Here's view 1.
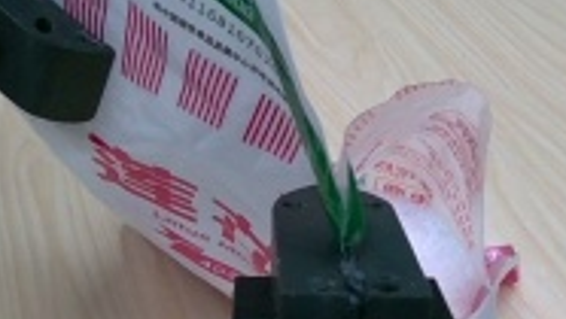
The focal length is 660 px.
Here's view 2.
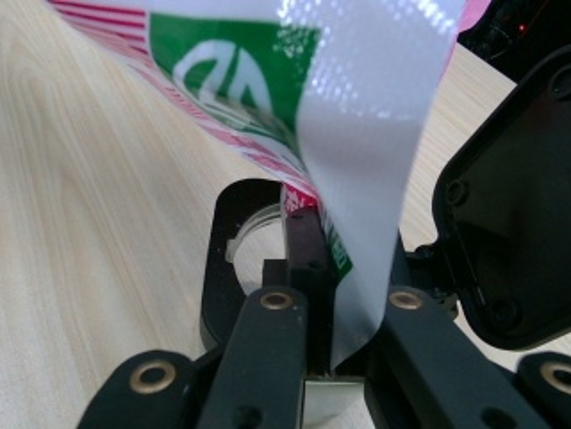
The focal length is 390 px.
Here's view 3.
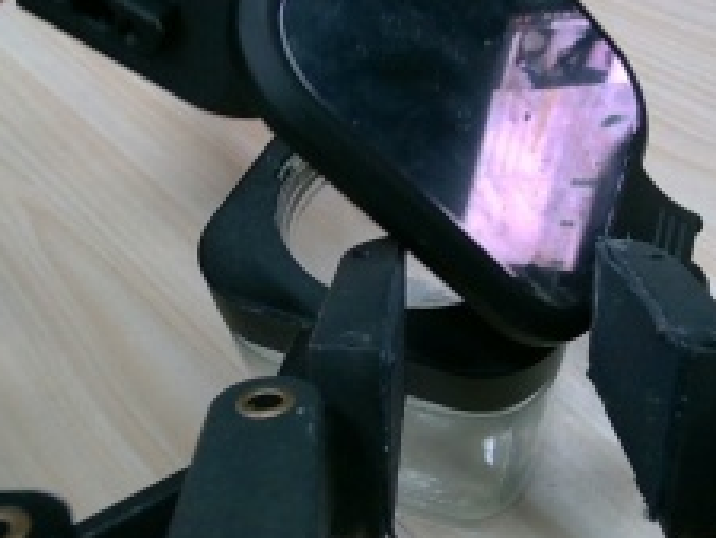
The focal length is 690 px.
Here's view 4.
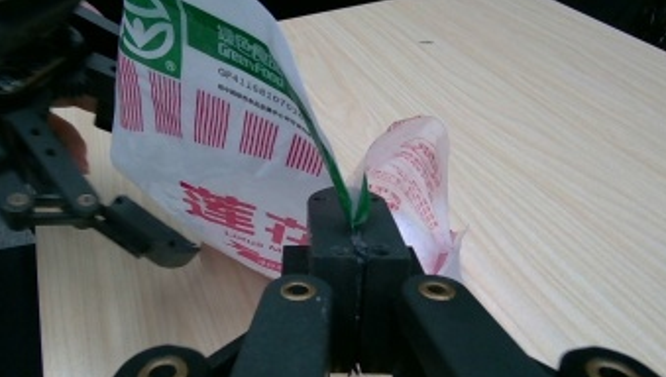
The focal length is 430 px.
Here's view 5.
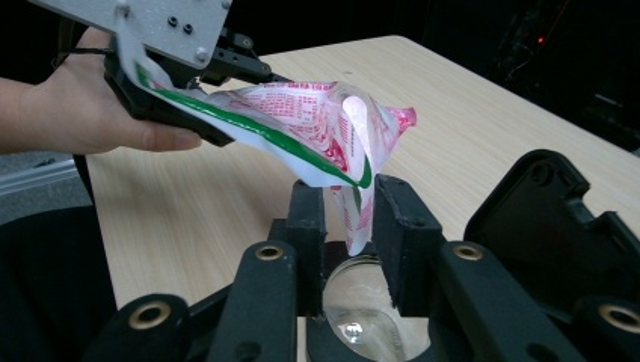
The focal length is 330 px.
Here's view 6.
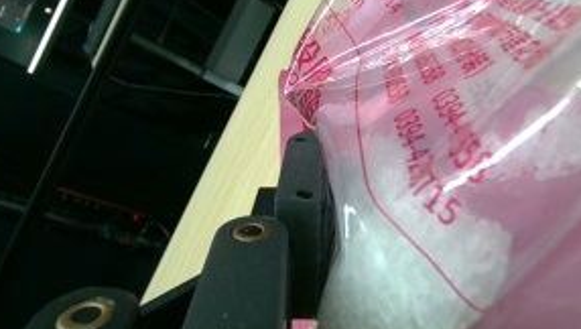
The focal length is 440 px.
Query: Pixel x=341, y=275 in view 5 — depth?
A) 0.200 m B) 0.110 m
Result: A
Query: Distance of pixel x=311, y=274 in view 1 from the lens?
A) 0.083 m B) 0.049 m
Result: A
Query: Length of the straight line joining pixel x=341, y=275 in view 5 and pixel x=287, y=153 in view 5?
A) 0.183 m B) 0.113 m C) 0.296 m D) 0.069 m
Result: B
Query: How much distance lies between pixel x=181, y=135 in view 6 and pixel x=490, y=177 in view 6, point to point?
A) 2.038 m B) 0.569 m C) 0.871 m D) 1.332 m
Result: A
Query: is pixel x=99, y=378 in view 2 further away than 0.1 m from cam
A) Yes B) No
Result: A
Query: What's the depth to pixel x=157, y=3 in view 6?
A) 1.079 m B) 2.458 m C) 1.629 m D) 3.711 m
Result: C
